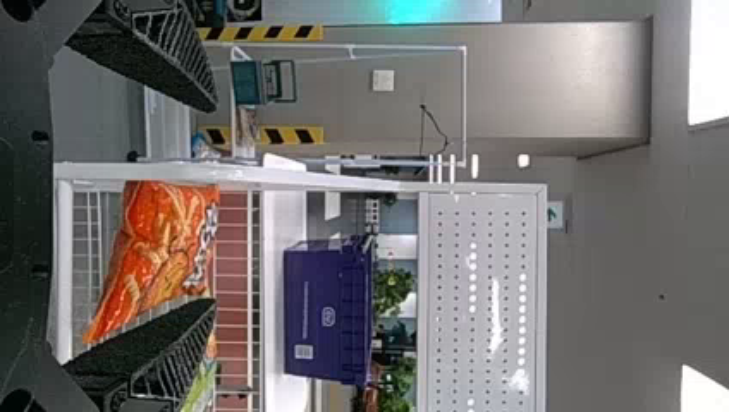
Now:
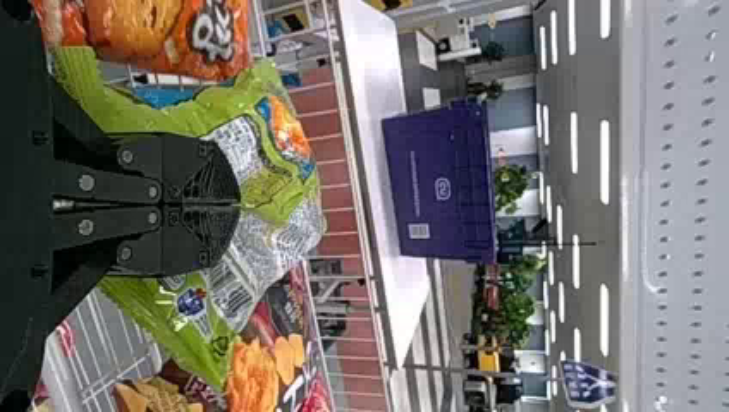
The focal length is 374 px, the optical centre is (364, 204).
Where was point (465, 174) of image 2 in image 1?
[347, 306]
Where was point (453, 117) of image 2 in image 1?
[342, 260]
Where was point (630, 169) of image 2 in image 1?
[421, 370]
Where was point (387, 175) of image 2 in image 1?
[282, 299]
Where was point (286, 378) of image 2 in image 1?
out of view
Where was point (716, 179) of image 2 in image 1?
[459, 380]
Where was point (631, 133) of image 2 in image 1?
[422, 350]
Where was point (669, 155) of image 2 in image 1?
[439, 365]
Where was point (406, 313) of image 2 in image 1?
out of view
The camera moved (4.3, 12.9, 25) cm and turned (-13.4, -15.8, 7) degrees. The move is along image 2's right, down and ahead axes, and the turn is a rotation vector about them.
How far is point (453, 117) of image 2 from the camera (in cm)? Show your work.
Same point in image 1: (342, 260)
Lens distortion: small
Without the rotation = (342, 260) rotated by (13.4, 15.8, -7) degrees = (448, 168)
Shift in y = 168 − 117 = 51 px
Pixels from centre = 168 − 204 = -36 px
Depth = (focal length × move down − pixels from centre × move ahead) / shift = (374 × 12.9 − (-36) × 25) / 51 = (4824.6 − (-900)) / 51 = 5724.6 / 51 = 112.2 cm
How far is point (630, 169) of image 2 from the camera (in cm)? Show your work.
Same point in image 1: (421, 370)
Lens distortion: small
Without the rotation = (421, 370) rotated by (13.4, 15.8, -7) degrees = (541, 269)
Shift in y = 269 − 169 = 100 px
Pixels from centre = 269 − 204 = 65 px
Depth = (focal length × move down − pixels from centre × move ahead) / shift = (374 × 12.9 − 65 × 25) / 100 = (4824.6 − 1625) / 100 = 3199.6 / 100 = 32.0 cm
